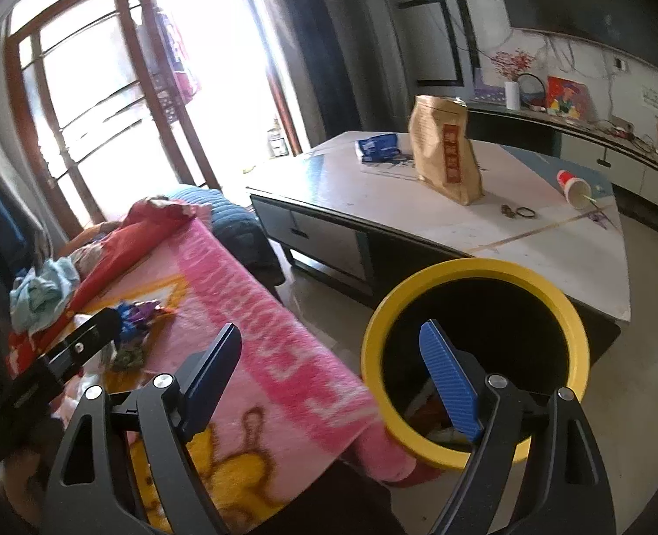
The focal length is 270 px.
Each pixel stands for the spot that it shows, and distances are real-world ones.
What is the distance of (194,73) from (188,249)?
2120mm

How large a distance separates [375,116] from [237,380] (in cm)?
221.0

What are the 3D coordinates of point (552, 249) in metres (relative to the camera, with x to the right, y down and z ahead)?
(0.447, -0.033, 0.398)

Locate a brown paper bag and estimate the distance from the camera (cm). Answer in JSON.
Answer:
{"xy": [447, 150], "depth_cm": 51.7}

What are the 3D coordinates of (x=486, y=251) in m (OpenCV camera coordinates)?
(0.303, -0.029, 0.451)

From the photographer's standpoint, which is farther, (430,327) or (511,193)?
(511,193)

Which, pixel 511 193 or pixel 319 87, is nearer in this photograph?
pixel 511 193

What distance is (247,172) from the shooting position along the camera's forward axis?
2.727 metres

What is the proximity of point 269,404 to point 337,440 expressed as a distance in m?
0.066

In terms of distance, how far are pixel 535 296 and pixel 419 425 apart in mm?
283

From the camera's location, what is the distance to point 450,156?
0.523 m

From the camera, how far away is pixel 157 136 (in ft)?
4.163

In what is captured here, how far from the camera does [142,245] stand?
1.658 feet

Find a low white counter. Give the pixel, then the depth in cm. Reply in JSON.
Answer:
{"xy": [414, 218], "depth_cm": 59.0}

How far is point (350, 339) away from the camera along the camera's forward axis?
0.908m

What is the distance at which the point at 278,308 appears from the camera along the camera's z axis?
297 mm

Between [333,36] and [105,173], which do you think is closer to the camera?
[105,173]

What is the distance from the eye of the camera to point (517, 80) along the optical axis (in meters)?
1.134

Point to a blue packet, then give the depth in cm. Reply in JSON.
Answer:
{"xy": [377, 146], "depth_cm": 89.0}

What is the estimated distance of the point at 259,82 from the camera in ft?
6.861

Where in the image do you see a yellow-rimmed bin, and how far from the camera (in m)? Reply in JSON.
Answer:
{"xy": [479, 269], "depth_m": 0.324}
